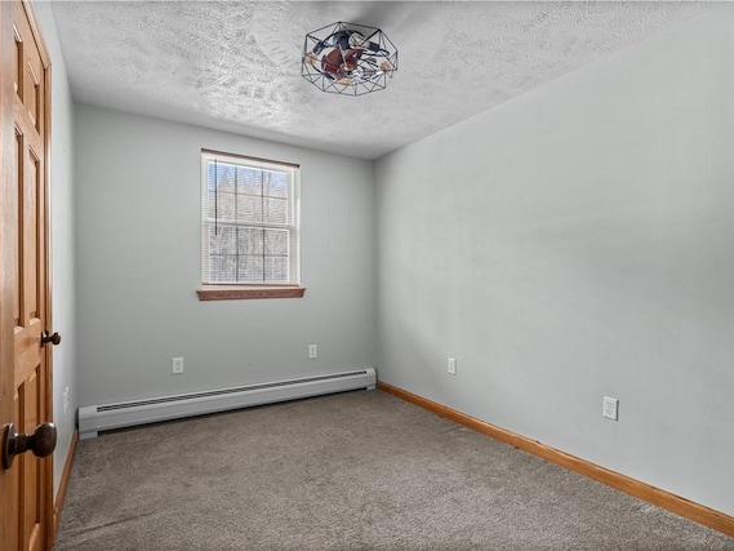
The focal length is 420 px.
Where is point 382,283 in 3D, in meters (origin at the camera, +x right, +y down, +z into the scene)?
(0.16, 0.08, 4.20)

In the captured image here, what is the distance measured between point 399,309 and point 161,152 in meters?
2.36

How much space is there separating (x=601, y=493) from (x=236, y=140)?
3.55m

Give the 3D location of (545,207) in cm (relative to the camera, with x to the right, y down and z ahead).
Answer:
(112, -43, 265)

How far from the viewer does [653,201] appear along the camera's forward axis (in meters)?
2.11

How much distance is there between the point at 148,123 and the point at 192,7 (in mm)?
1596

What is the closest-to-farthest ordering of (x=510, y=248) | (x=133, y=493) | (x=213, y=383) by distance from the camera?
(x=133, y=493) < (x=510, y=248) < (x=213, y=383)

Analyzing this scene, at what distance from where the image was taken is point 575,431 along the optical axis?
96.9 inches

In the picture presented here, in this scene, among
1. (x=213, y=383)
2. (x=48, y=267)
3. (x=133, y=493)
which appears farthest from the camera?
(x=213, y=383)

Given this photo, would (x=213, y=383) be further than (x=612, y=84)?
Yes

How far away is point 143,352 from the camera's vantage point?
10.6ft

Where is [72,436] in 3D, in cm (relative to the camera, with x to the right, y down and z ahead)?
(-183, 101, 267)

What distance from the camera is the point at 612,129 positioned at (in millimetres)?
2284

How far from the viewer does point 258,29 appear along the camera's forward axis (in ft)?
6.76

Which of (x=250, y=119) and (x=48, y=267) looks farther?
(x=250, y=119)

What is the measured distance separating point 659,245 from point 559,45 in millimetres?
1144

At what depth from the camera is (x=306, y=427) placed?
312 cm

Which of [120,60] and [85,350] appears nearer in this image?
[120,60]

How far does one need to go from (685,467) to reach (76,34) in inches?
144

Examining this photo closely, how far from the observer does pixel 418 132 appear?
350 centimetres

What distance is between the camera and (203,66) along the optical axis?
2.43 meters

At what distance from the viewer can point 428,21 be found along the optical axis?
2000mm

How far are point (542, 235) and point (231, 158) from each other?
256 centimetres
